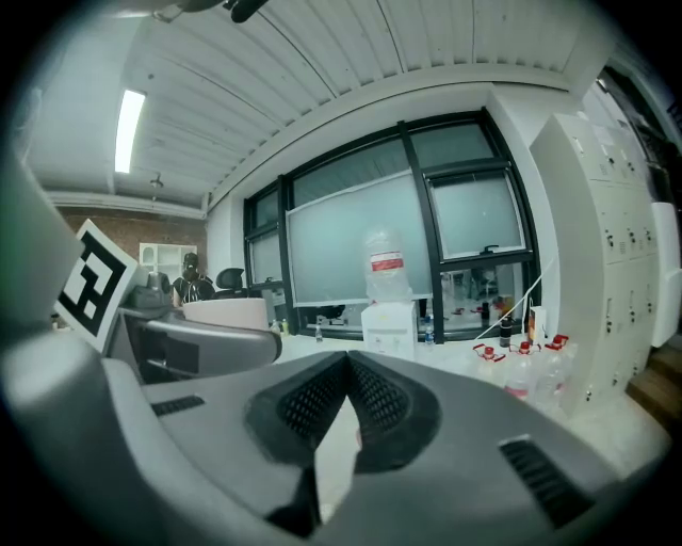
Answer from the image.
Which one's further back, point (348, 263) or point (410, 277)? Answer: point (348, 263)
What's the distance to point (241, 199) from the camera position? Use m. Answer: 2.34
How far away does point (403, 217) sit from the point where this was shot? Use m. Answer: 1.39
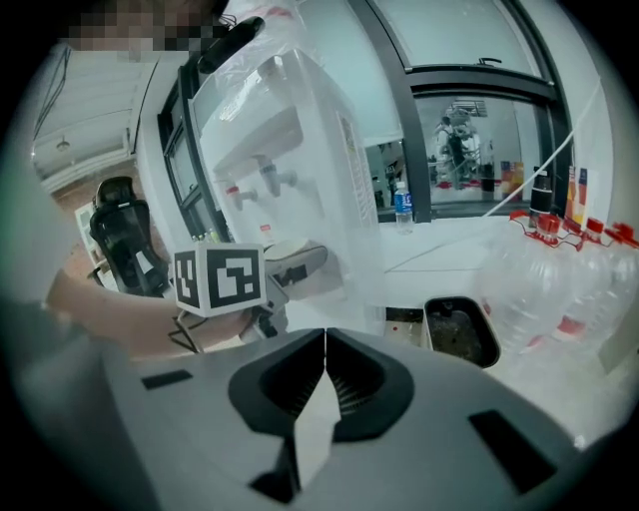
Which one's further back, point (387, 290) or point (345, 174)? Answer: point (387, 290)
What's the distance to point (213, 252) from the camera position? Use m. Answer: 0.11
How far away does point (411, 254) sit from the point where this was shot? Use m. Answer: 0.48
